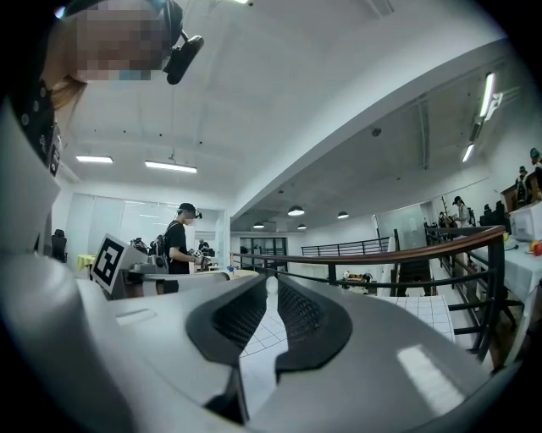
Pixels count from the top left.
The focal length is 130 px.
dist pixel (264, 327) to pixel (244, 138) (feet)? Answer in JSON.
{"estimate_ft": 10}
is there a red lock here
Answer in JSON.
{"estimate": false}
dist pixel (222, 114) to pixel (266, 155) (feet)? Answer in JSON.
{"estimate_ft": 4}
